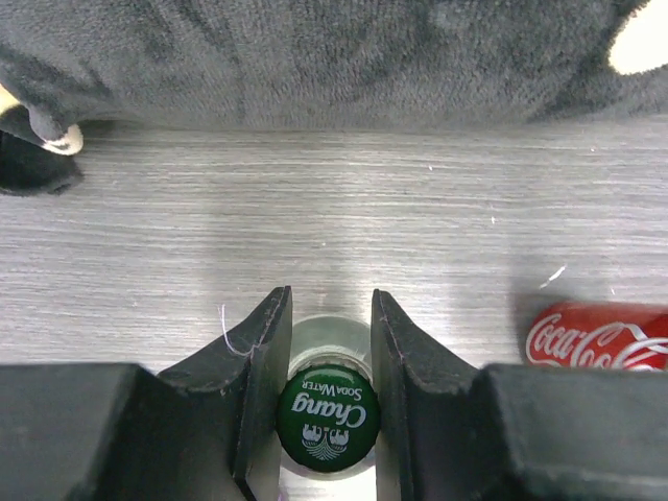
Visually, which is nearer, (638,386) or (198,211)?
(638,386)

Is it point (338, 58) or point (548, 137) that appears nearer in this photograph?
point (338, 58)

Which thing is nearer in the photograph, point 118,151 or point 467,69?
point 467,69

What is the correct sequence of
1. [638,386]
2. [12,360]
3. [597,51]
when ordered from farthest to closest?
[12,360]
[597,51]
[638,386]

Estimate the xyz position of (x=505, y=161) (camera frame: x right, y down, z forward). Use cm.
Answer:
(12.0, -6.4, 28.4)

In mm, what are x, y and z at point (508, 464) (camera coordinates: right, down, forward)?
(18, 21, 41)

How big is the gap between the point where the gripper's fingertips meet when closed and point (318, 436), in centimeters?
5.7

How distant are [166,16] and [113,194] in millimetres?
191

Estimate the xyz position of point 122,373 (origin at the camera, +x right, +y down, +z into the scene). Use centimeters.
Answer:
(-2.0, 1.1, 3.8)

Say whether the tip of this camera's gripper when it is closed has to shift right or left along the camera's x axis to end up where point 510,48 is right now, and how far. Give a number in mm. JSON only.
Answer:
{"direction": "right", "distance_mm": 62}

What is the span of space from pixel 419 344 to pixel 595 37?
0.119 metres

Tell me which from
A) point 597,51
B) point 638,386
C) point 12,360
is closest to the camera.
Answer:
point 638,386

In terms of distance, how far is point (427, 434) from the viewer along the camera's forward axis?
6.0 cm

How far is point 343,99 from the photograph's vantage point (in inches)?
6.47

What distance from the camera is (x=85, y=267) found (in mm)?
277

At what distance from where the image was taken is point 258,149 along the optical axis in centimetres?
28.4

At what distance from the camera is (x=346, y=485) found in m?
0.265

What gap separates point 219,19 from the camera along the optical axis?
0.409 ft

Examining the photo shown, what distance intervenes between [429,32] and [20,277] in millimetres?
299

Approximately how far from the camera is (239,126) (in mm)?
203

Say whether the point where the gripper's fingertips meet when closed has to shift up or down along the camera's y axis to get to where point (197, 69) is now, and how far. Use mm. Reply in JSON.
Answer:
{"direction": "up", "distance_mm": 83}

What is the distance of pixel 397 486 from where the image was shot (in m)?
0.083

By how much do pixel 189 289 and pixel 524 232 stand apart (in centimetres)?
23.2

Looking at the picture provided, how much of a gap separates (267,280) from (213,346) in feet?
0.604

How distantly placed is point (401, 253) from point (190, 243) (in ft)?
0.472

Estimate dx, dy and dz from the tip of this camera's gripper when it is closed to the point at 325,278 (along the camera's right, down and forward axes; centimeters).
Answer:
(-0.4, 0.1, 12.7)

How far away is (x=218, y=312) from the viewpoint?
0.901 feet
